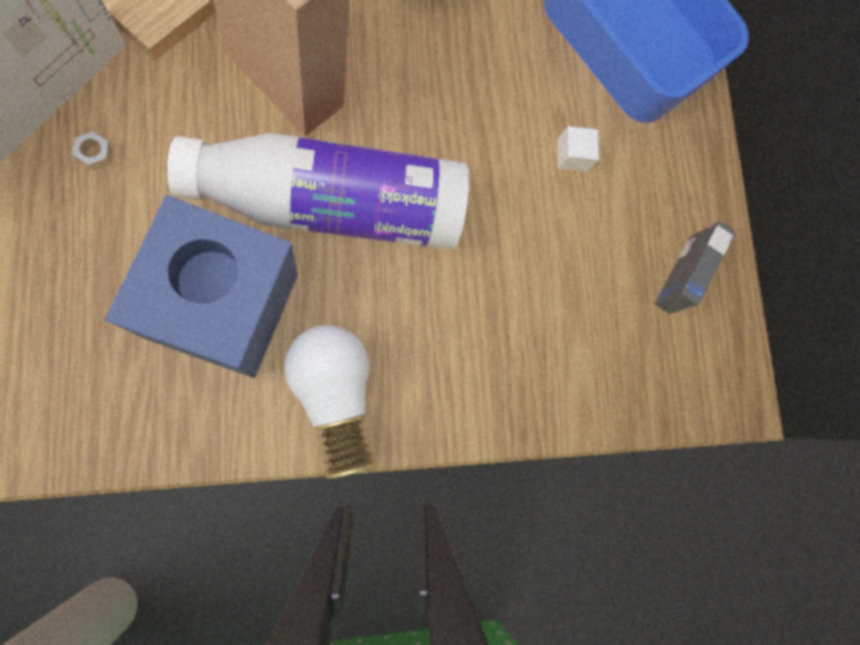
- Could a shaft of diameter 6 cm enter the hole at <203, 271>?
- no
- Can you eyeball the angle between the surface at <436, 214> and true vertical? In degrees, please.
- around 55°
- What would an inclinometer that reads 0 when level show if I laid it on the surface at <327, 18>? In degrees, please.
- around 90°
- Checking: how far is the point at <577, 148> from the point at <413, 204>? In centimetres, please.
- around 12 cm
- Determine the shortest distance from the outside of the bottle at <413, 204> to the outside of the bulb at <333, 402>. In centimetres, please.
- around 5 cm
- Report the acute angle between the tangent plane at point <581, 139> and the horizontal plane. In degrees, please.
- around 0°
